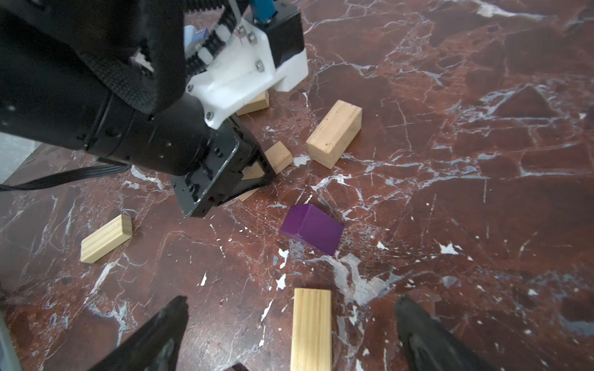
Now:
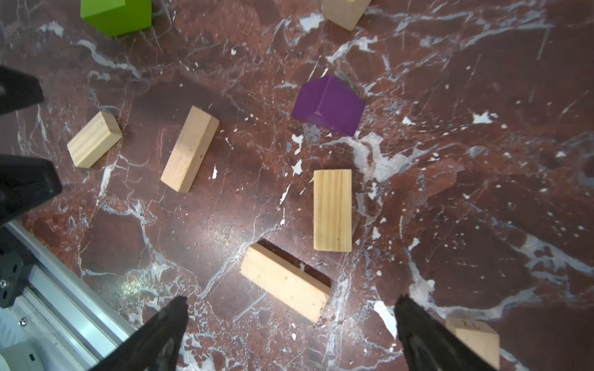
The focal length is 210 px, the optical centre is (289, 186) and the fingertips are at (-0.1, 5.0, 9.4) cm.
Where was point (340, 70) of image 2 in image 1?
[322, 197]
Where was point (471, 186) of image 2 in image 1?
[452, 320]
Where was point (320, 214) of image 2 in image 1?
[299, 339]
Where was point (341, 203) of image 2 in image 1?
[320, 329]
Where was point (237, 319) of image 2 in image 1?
out of view
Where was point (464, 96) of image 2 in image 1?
[428, 228]
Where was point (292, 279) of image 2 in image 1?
out of view
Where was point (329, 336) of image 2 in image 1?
out of view
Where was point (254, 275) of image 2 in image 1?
out of view
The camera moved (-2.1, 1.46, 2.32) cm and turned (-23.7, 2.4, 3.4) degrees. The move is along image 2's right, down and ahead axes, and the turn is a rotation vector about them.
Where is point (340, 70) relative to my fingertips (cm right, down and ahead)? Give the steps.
Same point in image 1: (322, 197)
Lens distortion: small, but non-square pixels can throw off triangulation
Depth ~ 18.2 cm
Right of the camera ~ 4.4 cm
Down from the camera ~ -9.5 cm
From the fingertips = (right, down, depth) - fingertips = (4.4, -9.5, 18.2) - (-0.1, 5.0, 9.4) = (4.5, -14.5, 8.8) cm
Between the fingers? no
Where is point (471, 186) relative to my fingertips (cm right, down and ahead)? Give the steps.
Same point in image 1: (452, 320)
Lens distortion: small
Corrected for the turn = (452, 320) rotated by (23.7, -2.4, -3.4) degrees = (421, 209)
Parallax in x = 421 - 471 = -50 px
Pixels from centre = 421 - 289 = 132 px
Depth = (focal length * move right - pixels from centre * move ahead) / parallax = (210 * (-2.1) - 132 * 2.32) / (-50) = (-441 - 306.24) / (-50) = -747.24 / (-50) = 14.9 cm
Right of the camera = (x - centre x) * depth / focal length = (471 - 289) * 14.9 / 210 = 12.9 cm
Down from the camera = (y - centre y) * depth / focal length = (186 - 186) * 14.9 / 210 = 0.0 cm
From the fingertips = (right, down, depth) - fingertips = (12.9, 0.0, 14.9) - (-0.1, 5.0, 9.4) = (13.0, -5.0, 5.5) cm
Between the fingers? no
